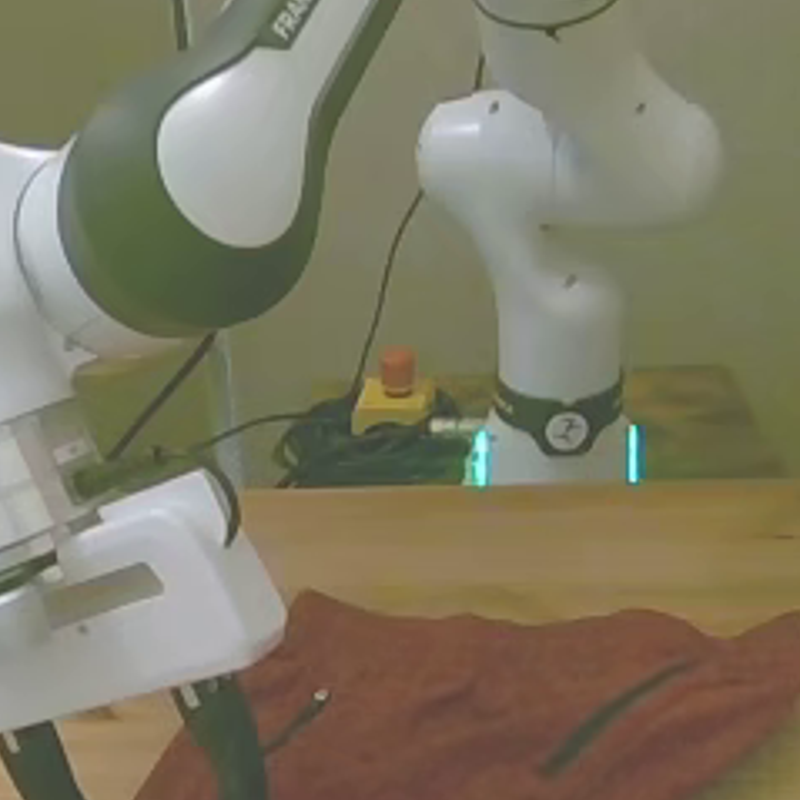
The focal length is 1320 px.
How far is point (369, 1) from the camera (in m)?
0.56
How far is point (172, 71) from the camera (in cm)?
50.1
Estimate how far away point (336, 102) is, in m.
0.54
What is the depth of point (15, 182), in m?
0.56
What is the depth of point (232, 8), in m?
0.53
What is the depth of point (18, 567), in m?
0.55
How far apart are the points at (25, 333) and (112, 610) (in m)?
0.12
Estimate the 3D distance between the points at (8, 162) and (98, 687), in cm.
22.8
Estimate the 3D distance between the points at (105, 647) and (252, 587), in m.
0.07
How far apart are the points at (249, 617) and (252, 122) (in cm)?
19.2
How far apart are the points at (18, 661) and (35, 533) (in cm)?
6.5
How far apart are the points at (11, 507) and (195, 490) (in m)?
0.08
